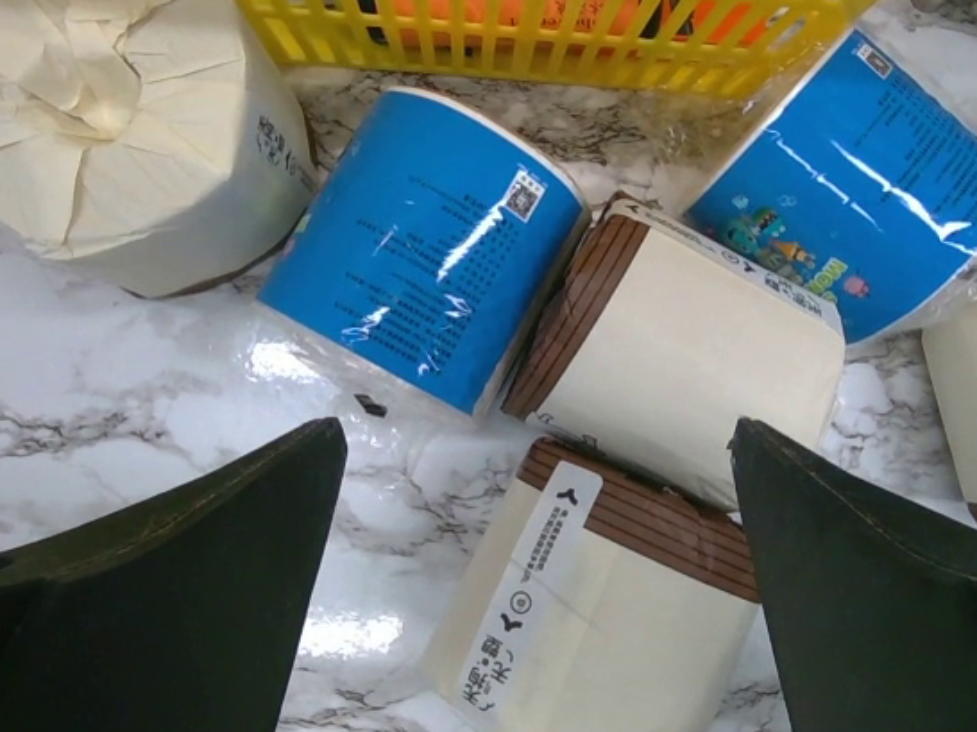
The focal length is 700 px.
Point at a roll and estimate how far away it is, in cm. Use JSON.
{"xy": [670, 340], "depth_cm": 25.6}
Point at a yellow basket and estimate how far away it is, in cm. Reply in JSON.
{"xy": [628, 0], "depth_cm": 28.0}
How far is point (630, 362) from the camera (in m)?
0.256
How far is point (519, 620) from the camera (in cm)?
25.5
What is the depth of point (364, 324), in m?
0.249
